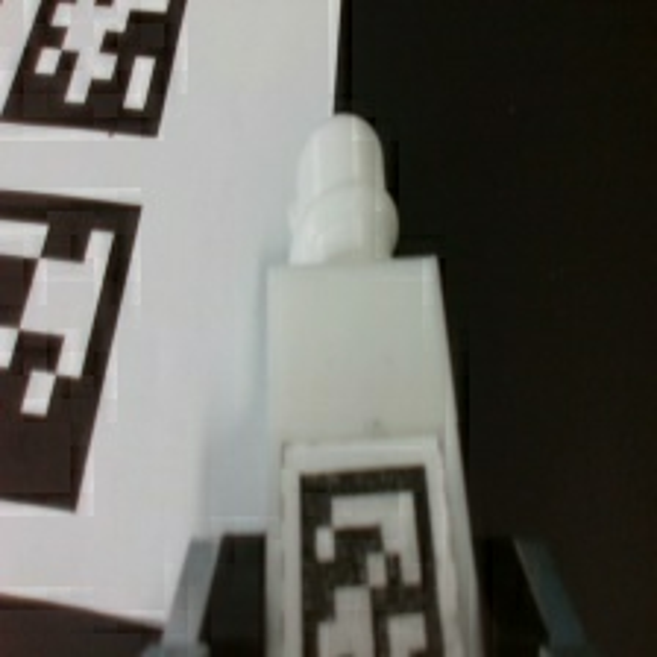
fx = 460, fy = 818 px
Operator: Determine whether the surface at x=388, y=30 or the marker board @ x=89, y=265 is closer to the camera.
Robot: the marker board @ x=89, y=265
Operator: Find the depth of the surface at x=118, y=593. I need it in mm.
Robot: 97 mm
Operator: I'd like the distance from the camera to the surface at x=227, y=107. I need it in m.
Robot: 0.138 m
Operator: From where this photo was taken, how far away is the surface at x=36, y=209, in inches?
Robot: 5.0 in
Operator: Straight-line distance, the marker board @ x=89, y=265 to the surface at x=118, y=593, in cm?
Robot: 5.1 cm
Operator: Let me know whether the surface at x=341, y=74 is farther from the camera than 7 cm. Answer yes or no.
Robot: yes
